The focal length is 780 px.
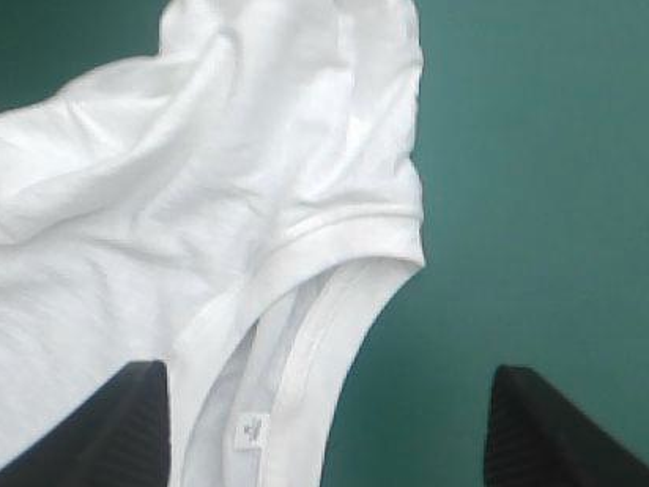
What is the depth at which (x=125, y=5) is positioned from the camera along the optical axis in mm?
371

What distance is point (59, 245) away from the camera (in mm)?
349

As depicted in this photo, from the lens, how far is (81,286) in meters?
0.35

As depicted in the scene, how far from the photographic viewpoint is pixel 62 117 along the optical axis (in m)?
0.36

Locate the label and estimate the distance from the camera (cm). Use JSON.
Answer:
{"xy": [246, 427], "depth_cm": 33.9}

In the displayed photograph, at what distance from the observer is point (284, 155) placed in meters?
0.36

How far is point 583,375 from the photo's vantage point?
13.45 inches

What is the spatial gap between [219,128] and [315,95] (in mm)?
48

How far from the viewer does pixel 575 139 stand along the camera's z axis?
35.4 centimetres

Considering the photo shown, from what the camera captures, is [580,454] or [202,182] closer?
[580,454]

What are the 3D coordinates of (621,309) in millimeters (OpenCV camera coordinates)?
(130, 29, 344)

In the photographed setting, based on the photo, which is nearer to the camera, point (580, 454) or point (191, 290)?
point (580, 454)

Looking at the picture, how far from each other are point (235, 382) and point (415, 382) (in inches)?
3.11

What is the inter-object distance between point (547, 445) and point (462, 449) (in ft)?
0.84

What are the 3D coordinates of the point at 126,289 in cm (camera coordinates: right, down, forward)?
(-8.9, 2.0, 34.9)

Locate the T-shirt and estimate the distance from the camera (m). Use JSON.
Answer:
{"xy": [55, 221], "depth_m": 0.351}

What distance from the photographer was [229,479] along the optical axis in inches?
13.25

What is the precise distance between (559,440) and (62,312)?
287 millimetres
